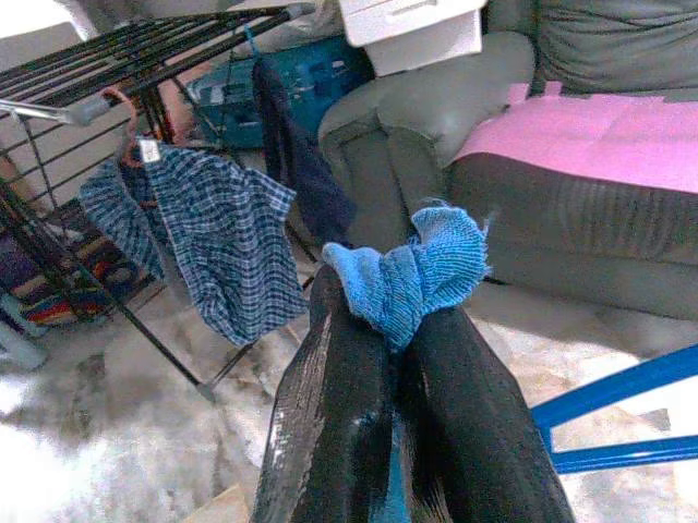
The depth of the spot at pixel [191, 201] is 28 in.
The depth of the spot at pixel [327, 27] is 51 in.
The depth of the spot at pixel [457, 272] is 3 in.
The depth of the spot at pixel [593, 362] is 39 in.
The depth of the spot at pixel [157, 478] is 40 in.
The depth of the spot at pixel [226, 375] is 48 in.
